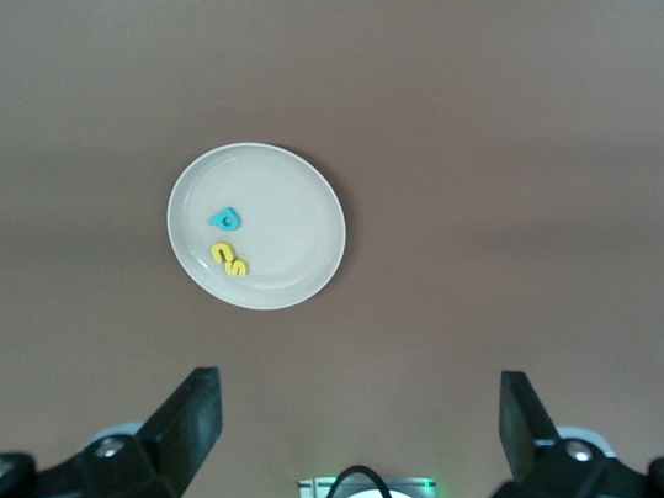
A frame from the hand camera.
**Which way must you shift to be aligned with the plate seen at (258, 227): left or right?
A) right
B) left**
B

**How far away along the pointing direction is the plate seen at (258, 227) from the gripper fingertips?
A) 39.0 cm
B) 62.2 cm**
A

